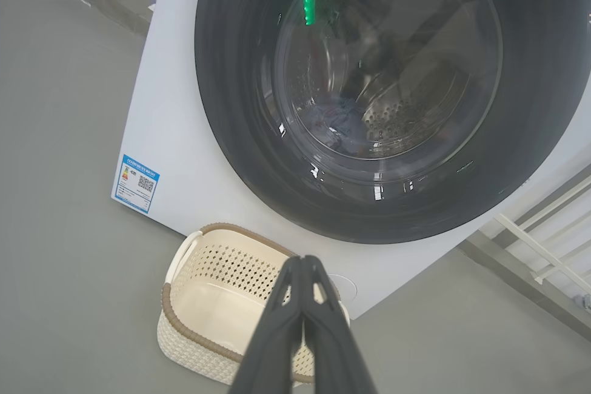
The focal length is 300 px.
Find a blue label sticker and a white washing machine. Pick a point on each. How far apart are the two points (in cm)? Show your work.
Blue label sticker: pixel (137, 182), depth ≈ 52.7 cm
White washing machine: pixel (347, 132), depth ≈ 45.7 cm
Difference in the image plane ≈ 37.5 cm
Depth difference = 52.7 − 45.7 = 7.0 cm
Distance = √(difference in the image plane² + depth difference²) = √(37.5² + 7.0²) = 38.1 cm
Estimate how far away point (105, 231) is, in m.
0.517
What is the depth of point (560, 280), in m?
1.337
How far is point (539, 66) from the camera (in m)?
0.325
